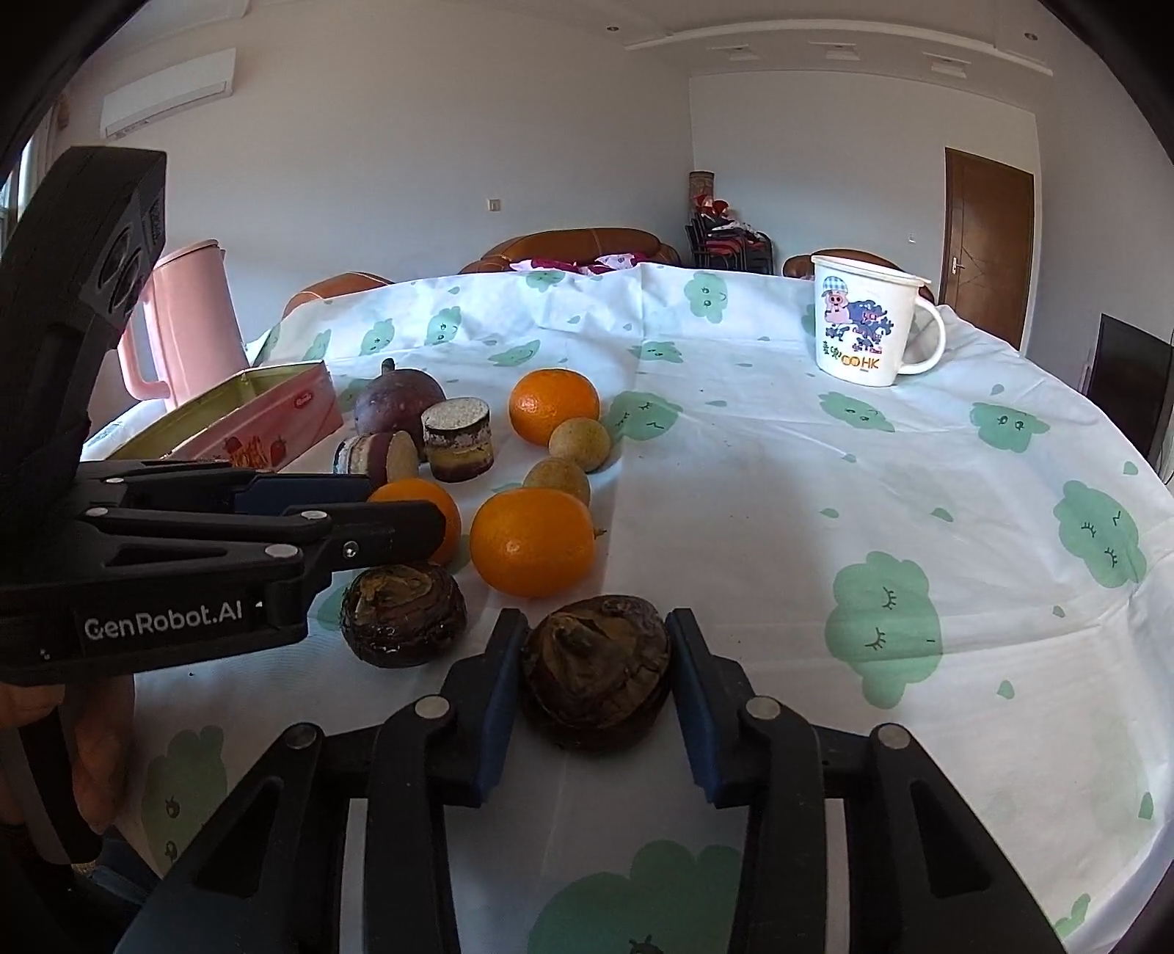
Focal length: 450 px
The range from the camera to the orange @ (532, 538) is 5 inches.
